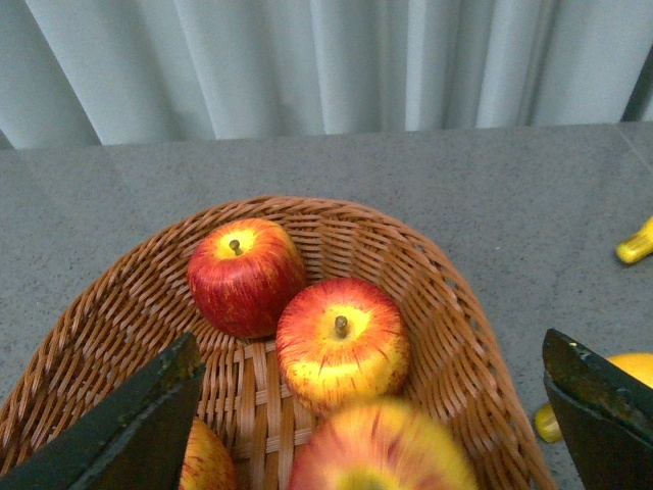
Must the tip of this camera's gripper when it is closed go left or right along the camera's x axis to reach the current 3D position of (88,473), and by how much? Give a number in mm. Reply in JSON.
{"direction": "left", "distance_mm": 45}

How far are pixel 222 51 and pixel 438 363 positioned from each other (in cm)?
40.0

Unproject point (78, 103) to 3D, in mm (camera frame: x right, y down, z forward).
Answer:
(-349, -207, 568)

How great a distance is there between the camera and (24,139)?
0.558m

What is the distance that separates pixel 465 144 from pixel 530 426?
0.357 m

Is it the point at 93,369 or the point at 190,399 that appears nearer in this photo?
the point at 190,399

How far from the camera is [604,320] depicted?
272 millimetres

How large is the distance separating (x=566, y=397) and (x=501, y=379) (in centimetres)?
9.6

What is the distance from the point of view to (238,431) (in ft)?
0.758

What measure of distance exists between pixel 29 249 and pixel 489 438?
1.417ft

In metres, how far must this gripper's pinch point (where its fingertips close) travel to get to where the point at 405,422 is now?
0.070

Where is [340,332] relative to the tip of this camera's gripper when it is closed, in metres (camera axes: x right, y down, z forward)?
(-0.002, 0.018, 0.094)

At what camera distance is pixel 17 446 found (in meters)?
0.190

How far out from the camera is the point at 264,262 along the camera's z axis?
23.0 centimetres

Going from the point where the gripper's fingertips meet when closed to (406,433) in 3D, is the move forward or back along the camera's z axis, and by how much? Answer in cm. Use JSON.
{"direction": "forward", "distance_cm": 4.6}

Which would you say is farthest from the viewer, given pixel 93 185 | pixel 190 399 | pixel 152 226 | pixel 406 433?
pixel 93 185

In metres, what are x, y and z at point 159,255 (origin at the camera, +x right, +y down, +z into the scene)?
(-0.114, 0.003, 0.278)

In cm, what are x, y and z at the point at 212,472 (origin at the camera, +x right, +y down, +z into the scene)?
(-4.8, 9.4, 17.2)

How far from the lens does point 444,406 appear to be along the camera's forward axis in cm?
20.4

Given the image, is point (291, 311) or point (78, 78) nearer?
point (291, 311)

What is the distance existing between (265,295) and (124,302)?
0.103m

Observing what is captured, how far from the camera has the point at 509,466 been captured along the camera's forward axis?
15.9cm

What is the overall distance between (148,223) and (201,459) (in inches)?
11.38

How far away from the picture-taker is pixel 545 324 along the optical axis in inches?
10.81

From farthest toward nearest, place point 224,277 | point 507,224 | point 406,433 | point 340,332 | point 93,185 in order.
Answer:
1. point 93,185
2. point 507,224
3. point 224,277
4. point 340,332
5. point 406,433

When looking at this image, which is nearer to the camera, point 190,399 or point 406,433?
point 190,399

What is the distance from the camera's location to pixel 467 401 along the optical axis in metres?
0.191
